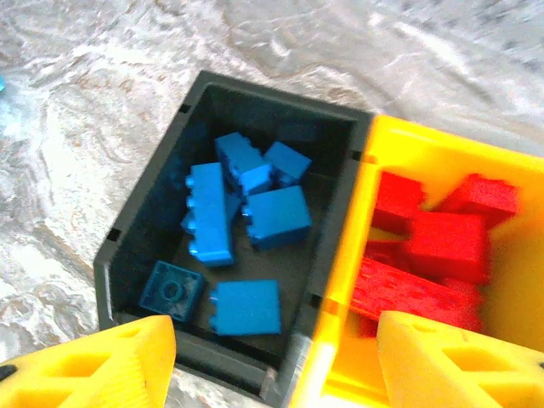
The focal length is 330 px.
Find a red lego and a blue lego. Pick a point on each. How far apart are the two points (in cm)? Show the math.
Red lego: at (490, 199), depth ~ 20.0 cm
Blue lego: at (246, 303), depth ~ 20.6 cm
Difference in the image plane ~ 16.2 cm
Depth difference = 20.6 - 20.0 = 0.6 cm
Distance = sqrt(difference in the image plane**2 + depth difference**2) = sqrt(16.2**2 + 0.6**2) = 16.2 cm
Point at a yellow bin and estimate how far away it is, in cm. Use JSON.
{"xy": [342, 371], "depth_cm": 21.7}
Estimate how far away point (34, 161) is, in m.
0.288
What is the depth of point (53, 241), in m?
0.259
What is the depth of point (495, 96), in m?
0.315
